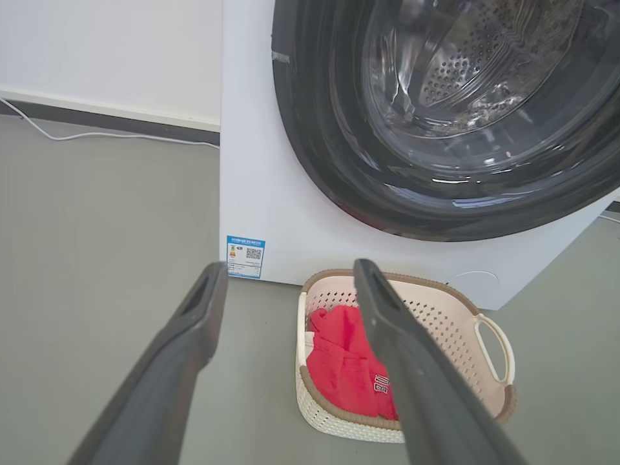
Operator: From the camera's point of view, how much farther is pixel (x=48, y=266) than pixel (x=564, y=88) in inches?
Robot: About 7.5 in
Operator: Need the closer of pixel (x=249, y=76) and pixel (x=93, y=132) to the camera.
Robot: Pixel (x=249, y=76)
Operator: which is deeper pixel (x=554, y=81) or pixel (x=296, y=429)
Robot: Pixel (x=296, y=429)
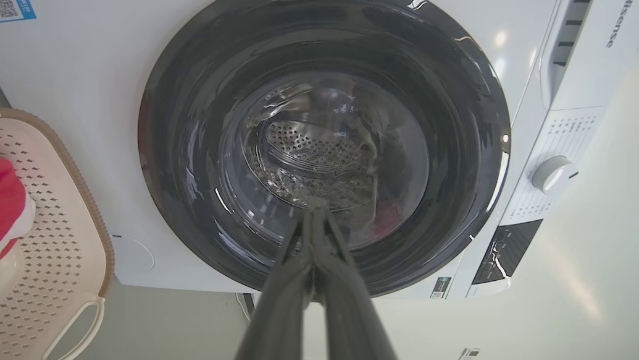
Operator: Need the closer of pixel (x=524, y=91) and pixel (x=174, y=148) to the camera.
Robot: Pixel (x=524, y=91)
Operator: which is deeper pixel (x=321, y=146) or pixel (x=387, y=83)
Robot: Pixel (x=321, y=146)
